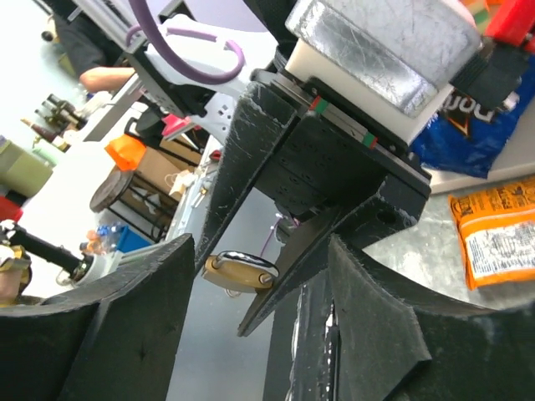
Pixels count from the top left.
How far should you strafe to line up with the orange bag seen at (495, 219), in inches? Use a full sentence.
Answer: The left-right offset of the orange bag seen at (495, 219) with respect to the end effector is 12.0 in right.
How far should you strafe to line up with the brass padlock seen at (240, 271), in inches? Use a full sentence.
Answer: The left-right offset of the brass padlock seen at (240, 271) with respect to the end effector is 0.5 in left.
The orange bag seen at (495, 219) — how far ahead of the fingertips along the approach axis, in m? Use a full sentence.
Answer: For the fingertips to be even with the orange bag seen at (495, 219), the arm must advance 0.184 m.
